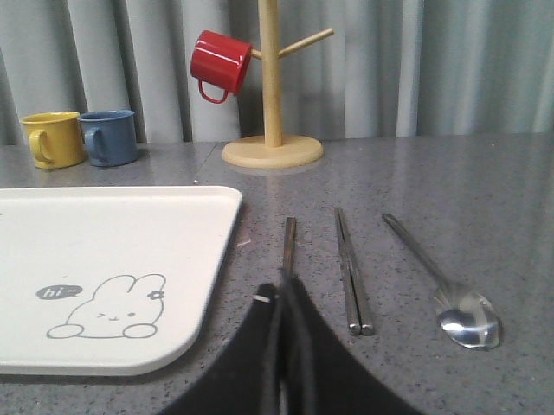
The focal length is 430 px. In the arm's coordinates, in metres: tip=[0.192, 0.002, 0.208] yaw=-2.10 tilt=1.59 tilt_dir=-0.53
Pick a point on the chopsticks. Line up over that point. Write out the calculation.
Chopsticks: at (351, 276)
Where the gripper would land: below the image
Gap right in the image ≈ 0.047 m
Gap up in the image ≈ 0.173 m
Image right, in the arm's axes = (cos(yaw), sin(yaw)) = (cos(-2.10), sin(-2.10)) = (-0.505, -0.863)
Image up, in the arm's axes = (-sin(yaw), cos(yaw)) = (0.863, -0.505)
Move = gap right × image right + gap up × image up = 0.047 × (-0.505, -0.863) + 0.173 × (0.863, -0.505) = (0.126, -0.128) m
New position = tip + move = (0.192, 0.002) + (0.126, -0.128) = (0.318, -0.126) m
Distance to move = √(0.126² + (-0.128)²) = 0.180 m
Lined up before the move (within 0.02 m)? 0.180 ≥ 0.02, so no
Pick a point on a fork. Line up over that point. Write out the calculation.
Fork: at (288, 238)
Where the gripper would land: below the image
Gap right in the image ≈ 0.003 m
Gap up in the image ≈ 0.236 m
Image right, in the arm's axes = (cos(yaw), sin(yaw)) = (cos(-2.10), sin(-2.10)) = (-0.505, -0.863)
Image up, in the arm's axes = (-sin(yaw), cos(yaw)) = (0.863, -0.505)
Move = gap right × image right + gap up × image up = 0.003 × (-0.505, -0.863) + 0.236 × (0.863, -0.505) = (0.202, -0.122) m
New position = tip + move = (0.192, 0.002) + (0.202, -0.122) = (0.394, -0.120) m
Distance to move = √(0.202² + (-0.122)²) = 0.236 m
Lined up before the move (within 0.02 m)? 0.236 ≥ 0.02, so no
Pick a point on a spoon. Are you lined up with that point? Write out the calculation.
Spoon: at (451, 298)
Where the gripper would land: below the image
Gap right in the image ≈ 0.107 m
Gap up in the image ≈ 0.145 m
Image right, in the arm's axes = (cos(yaw), sin(yaw)) = (cos(-2.10), sin(-2.10)) = (-0.505, -0.863)
Image up, in the arm's axes = (-sin(yaw), cos(yaw)) = (0.863, -0.505)
Move = gap right × image right + gap up × image up = 0.107 × (-0.505, -0.863) + 0.145 × (0.863, -0.505) = (0.071, -0.166) m
New position = tip + move = (0.192, 0.002) + (0.071, -0.166) = (0.263, -0.164) m
Distance to move = √(0.071² + (-0.166)²) = 0.181 m
Lined up (within 0.02 m)? 0.181 ≥ 0.02, so no
